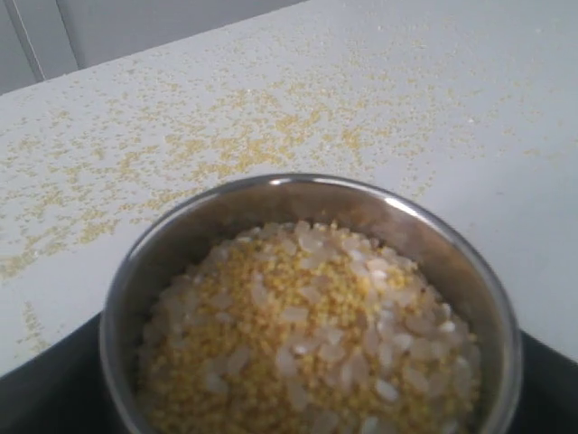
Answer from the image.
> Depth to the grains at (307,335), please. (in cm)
8.7 centimetres
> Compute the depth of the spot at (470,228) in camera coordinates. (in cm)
19.5 centimetres
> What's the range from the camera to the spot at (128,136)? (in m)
0.251 metres
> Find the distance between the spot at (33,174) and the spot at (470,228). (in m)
0.212 metres
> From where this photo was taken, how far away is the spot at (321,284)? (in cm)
9.3 centimetres
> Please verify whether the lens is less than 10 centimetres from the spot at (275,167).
Nope
